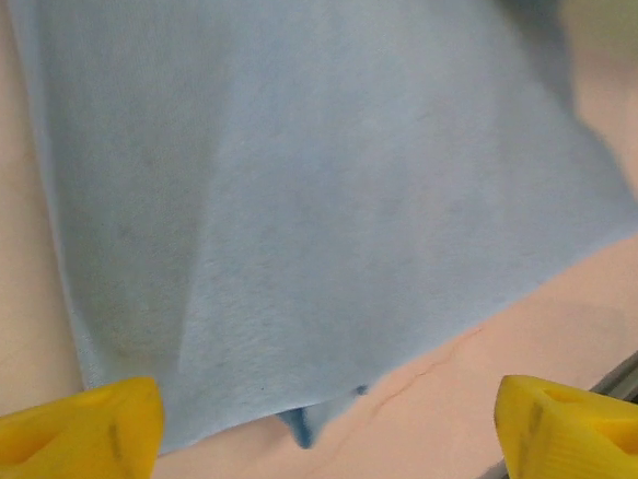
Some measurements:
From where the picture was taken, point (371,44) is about 6 in away.
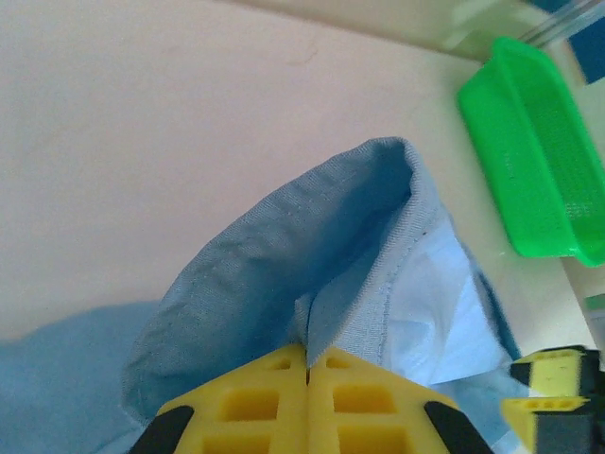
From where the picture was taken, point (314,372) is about 3 in away.
